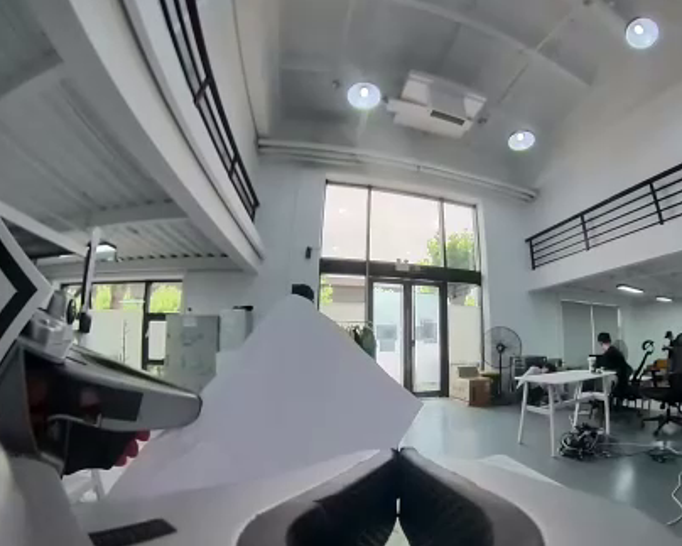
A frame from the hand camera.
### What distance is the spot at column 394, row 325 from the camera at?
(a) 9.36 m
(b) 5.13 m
b

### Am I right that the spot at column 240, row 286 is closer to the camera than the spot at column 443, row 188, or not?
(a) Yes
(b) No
a

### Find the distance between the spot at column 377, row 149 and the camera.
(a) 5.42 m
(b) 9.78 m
a

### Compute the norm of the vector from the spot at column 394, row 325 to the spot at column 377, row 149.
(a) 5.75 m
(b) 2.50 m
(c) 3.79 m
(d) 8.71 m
c

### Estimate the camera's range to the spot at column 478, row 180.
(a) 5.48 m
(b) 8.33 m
a

